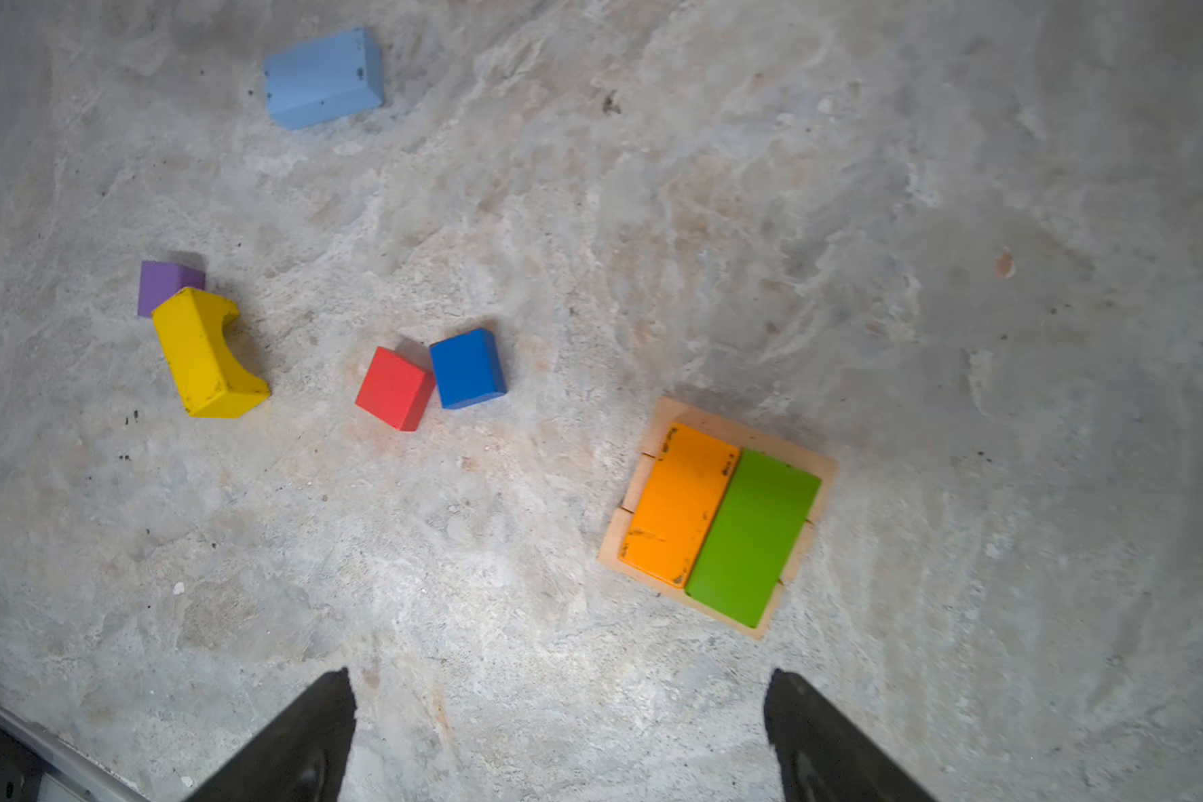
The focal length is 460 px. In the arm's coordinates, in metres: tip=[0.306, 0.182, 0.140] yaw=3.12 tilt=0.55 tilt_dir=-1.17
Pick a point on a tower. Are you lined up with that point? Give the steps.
Tower: pixel (717, 518)
Spot straight below the gripper: (613, 567)
Offset right in the picture ≈ 0.043 m
Offset up in the picture ≈ 0.023 m
Picture right, in the arm's axes = (cos(yaw), sin(yaw)) = (cos(3.12), sin(3.12)) = (-1.000, 0.022)
Picture up, in the arm's axes = (-sin(yaw), cos(yaw)) = (-0.022, -1.000)
Move = offset right * picture right + offset up * picture up = 0.043 * (-1.000, 0.022) + 0.023 * (-0.022, -1.000) = (-0.044, -0.022) m
Target = tip + move = (0.306, 0.182) + (-0.044, -0.022) = (0.262, 0.160) m
Distance to move = sqrt((-0.044)^2 + (-0.022)^2) = 0.049 m
Lined up (within 0.02 m)? 0.049 >= 0.02, so no
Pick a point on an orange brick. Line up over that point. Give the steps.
Orange brick: pixel (678, 504)
Spot straight below the gripper: (613, 567)
Offset right in the picture ≈ 0.028 m
Offset up in the picture ≈ 0.028 m
Picture right, in the arm's axes = (cos(yaw), sin(yaw)) = (cos(3.12), sin(3.12)) = (-1.000, 0.022)
Picture up, in the arm's axes = (-sin(yaw), cos(yaw)) = (-0.022, -1.000)
Move = offset right * picture right + offset up * picture up = 0.028 * (-1.000, 0.022) + 0.028 * (-0.022, -1.000) = (-0.029, -0.027) m
Target = tip + move = (0.306, 0.182) + (-0.029, -0.027) = (0.277, 0.155) m
Distance to move = sqrt((-0.029)^2 + (-0.027)^2) = 0.040 m
Lined up to begin with (within 0.02 m)? 0.040 >= 0.02, so no
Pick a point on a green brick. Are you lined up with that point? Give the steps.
Green brick: pixel (753, 539)
Spot straight below the gripper: (613, 567)
Offset right in the picture ≈ 0.056 m
Offset up in the picture ≈ 0.016 m
Picture right, in the arm's axes = (cos(yaw), sin(yaw)) = (cos(3.12), sin(3.12)) = (-1.000, 0.022)
Picture up, in the arm's axes = (-sin(yaw), cos(yaw)) = (-0.022, -1.000)
Move = offset right * picture right + offset up * picture up = 0.056 * (-1.000, 0.022) + 0.016 * (-0.022, -1.000) = (-0.056, -0.015) m
Target = tip + move = (0.306, 0.182) + (-0.056, -0.015) = (0.250, 0.167) m
Distance to move = sqrt((-0.056)^2 + (-0.015)^2) = 0.058 m
Lined up (within 0.02 m)? 0.058 >= 0.02, so no
